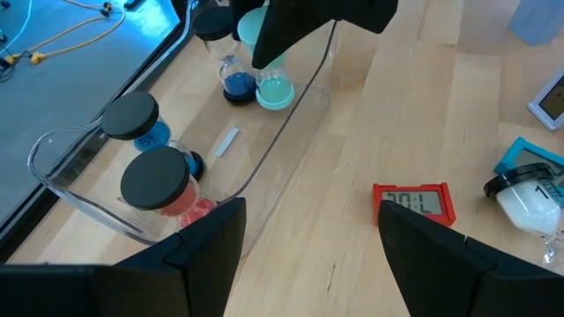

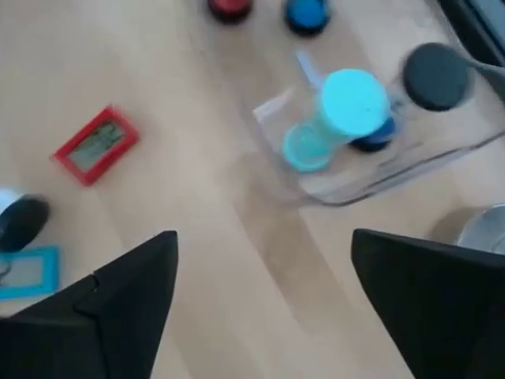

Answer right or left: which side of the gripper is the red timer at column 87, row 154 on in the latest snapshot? left
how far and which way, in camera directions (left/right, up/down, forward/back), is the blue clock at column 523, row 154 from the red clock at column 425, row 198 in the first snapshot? 8.9 cm right, then 3.8 cm up, then 0.4 cm forward
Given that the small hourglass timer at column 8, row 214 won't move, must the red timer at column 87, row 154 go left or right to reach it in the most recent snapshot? left
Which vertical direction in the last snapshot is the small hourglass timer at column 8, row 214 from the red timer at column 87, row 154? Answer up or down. down
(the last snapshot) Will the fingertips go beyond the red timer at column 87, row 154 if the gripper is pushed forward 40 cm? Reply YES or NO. YES
